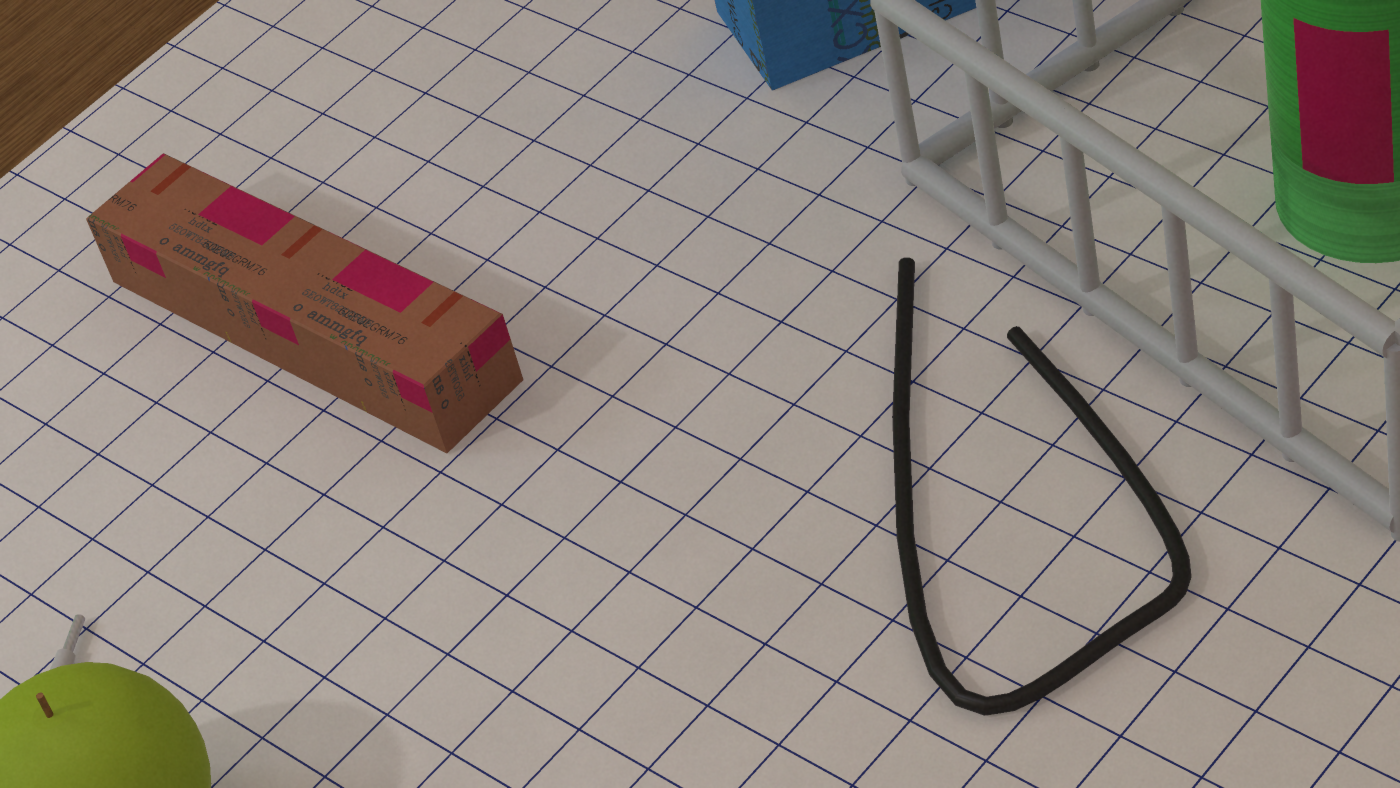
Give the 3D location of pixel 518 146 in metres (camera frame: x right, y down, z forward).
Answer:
(-0.075, -0.103, 1.310)

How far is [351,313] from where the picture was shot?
120.1cm

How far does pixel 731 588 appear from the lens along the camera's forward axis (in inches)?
44.08

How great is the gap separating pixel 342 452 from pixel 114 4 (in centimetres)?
162.8

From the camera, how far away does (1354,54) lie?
1.103 metres

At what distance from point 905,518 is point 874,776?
0.109 metres

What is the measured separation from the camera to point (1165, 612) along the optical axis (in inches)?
42.25

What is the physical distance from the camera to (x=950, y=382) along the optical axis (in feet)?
3.840

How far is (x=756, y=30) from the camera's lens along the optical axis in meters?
1.286

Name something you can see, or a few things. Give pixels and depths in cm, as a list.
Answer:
- box (308,301): 121.0 cm

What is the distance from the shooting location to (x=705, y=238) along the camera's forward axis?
1.250m

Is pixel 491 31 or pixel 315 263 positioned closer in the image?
pixel 315 263

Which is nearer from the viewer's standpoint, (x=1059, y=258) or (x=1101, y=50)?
(x=1059, y=258)

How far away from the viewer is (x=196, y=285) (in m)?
1.242

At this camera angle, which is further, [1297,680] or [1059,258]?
[1059,258]

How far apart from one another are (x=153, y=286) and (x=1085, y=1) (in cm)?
39.0

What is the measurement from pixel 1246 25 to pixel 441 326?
35.4 centimetres

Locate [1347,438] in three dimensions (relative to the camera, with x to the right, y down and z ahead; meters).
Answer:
(0.229, 0.016, 1.116)
